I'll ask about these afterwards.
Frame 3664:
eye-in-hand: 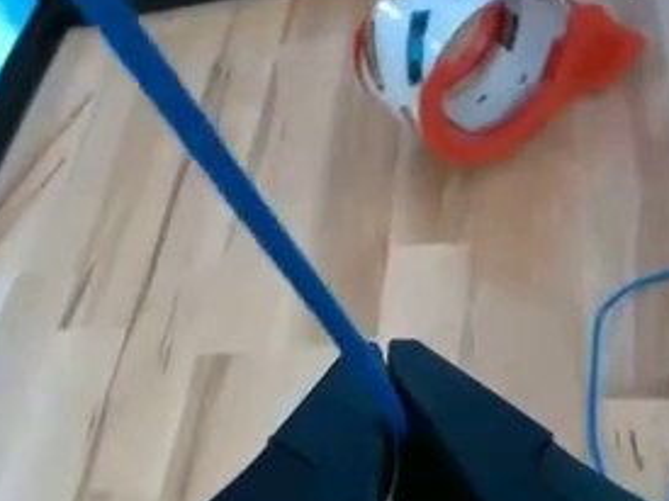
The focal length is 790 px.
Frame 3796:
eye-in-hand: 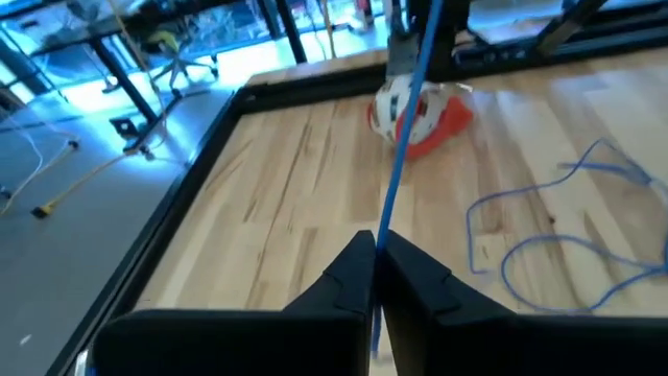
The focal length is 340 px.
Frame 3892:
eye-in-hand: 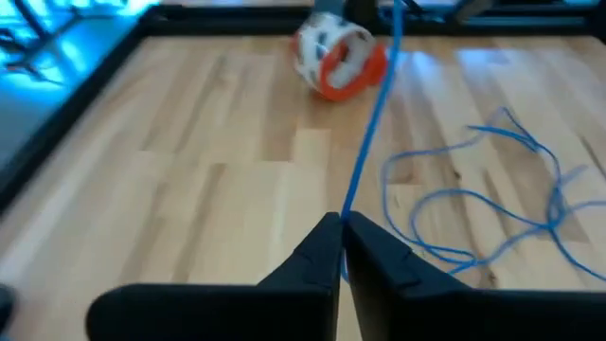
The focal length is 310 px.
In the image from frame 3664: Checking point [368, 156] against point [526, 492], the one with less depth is point [526, 492].
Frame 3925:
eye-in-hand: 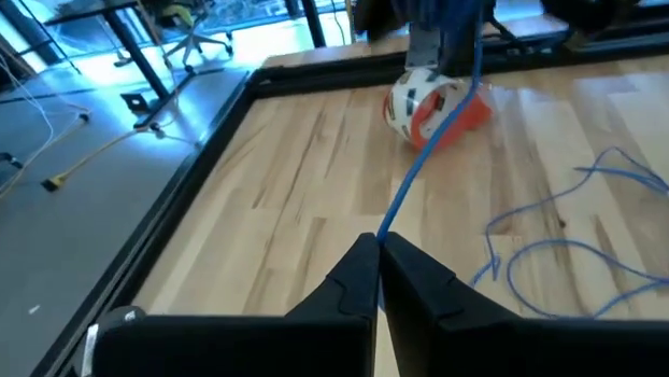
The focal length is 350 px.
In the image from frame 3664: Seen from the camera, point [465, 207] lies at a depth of 37.7 cm.
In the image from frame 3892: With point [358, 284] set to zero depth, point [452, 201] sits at 20.8 cm.
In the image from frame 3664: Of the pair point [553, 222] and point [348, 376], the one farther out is point [553, 222].
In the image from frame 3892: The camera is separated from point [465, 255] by 25.2 cm.
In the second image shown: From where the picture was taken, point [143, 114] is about 266.0 cm away.
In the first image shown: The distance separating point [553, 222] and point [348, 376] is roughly 28.3 cm.
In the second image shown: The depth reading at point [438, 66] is 52.7 cm.
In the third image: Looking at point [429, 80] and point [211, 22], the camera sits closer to point [429, 80].
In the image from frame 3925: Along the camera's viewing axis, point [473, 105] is 41.6 cm out.
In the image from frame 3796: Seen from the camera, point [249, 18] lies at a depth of 326.0 cm.
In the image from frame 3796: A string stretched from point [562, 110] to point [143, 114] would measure 292.8 cm.
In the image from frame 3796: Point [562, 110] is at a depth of 42.4 cm.
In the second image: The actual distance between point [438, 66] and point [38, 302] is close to 204.5 cm.
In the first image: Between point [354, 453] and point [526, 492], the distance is 1.6 cm.
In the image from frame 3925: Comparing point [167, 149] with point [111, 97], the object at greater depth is point [111, 97].
